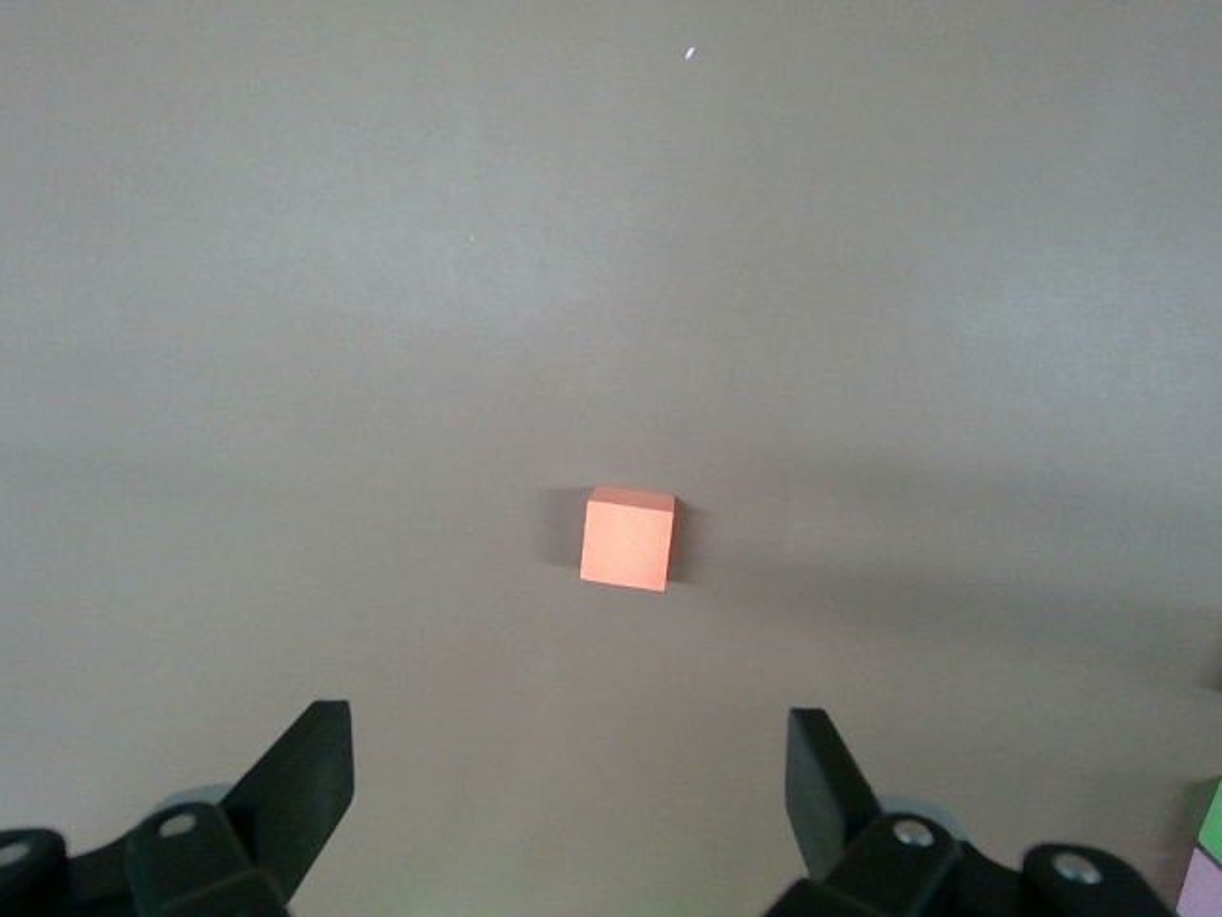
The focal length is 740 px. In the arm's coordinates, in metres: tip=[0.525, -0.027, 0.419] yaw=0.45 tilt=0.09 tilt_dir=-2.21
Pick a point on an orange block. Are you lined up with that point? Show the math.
Orange block: pixel (631, 524)
Where the gripper would land: (645, 476)
Gap right in the image ≈ -0.009 m
Gap up in the image ≈ -0.026 m
Image right, in the arm's axes = (cos(yaw), sin(yaw)) = (cos(0.45), sin(0.45)) = (0.900, 0.435)
Image up, in the arm's axes = (-sin(yaw), cos(yaw)) = (-0.435, 0.900)
Move = gap right × image right + gap up × image up = -0.009 × (0.900, 0.435) + (-0.026) × (-0.435, 0.900) = (0.003, -0.027) m
Goal = tip + move = (0.525, -0.027) + (0.003, -0.027) = (0.528, -0.054) m
Length of the move = √(0.003² + (-0.027)²) = 0.027 m
Lined up (within 0.02 m)? 0.027 ≥ 0.02, so no
